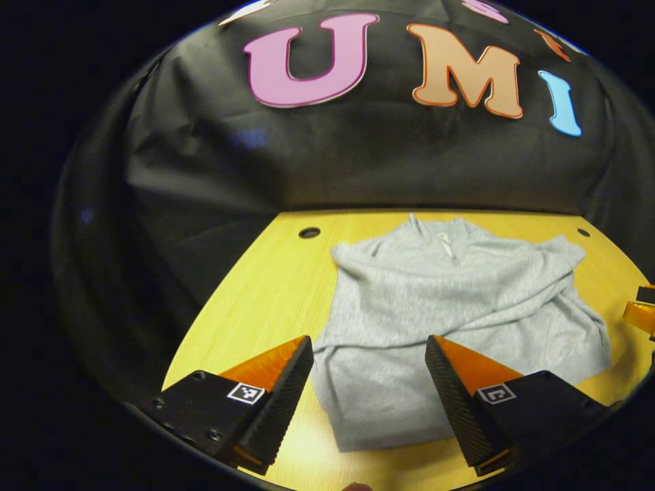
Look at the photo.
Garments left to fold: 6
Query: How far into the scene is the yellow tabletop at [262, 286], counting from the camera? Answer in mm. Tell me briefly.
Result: Depth: 371 millimetres.
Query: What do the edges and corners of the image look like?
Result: Dark, with a curved fisheye border.
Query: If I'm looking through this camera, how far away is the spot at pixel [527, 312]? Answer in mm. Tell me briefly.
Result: I'd say 183 millimetres.
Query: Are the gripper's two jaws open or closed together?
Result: The two jaws are open, with a gap between them.
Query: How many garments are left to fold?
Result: There are 6 garments left to fold.
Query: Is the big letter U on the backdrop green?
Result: No, the letter U is pinkish purple.
